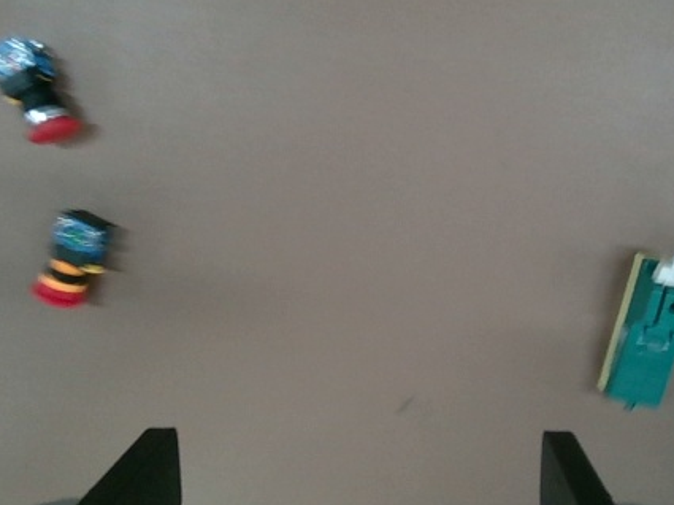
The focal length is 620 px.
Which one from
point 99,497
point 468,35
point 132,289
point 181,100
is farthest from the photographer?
point 132,289

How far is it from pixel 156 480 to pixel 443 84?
40.5cm

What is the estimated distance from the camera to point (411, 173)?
1.634 feet

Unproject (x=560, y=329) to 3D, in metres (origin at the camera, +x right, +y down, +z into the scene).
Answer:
(0.191, 0.066, 0.510)

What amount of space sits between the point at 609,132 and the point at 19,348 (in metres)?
0.54

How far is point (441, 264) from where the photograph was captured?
0.51 meters

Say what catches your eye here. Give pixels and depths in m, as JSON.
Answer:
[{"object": "load switch", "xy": [654, 329], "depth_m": 0.463}]

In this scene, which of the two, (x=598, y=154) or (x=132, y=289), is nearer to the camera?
(x=598, y=154)

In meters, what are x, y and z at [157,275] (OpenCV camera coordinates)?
(-0.150, 0.019, 0.539)

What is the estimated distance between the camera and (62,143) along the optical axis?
1.719 feet

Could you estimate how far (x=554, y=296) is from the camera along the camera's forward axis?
50.5 centimetres

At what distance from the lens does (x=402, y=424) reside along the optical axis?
544 millimetres

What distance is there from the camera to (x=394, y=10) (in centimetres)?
47.3

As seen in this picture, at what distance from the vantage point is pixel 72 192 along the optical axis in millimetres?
532

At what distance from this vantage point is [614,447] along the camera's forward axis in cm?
52.6

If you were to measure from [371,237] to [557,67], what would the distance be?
20.2 centimetres

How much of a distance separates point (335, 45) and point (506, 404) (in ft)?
1.10

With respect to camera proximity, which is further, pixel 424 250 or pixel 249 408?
pixel 249 408
